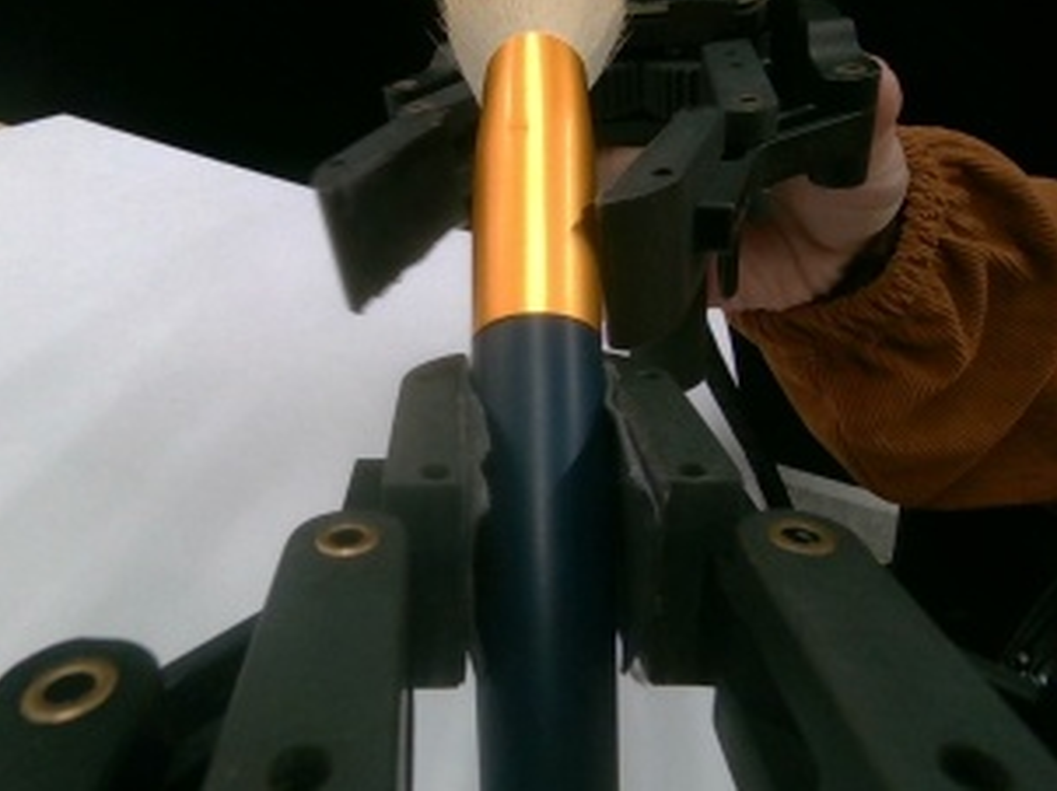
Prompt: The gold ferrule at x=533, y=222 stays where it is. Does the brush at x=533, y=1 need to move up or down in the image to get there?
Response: down

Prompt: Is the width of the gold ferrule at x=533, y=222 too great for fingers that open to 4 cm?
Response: no

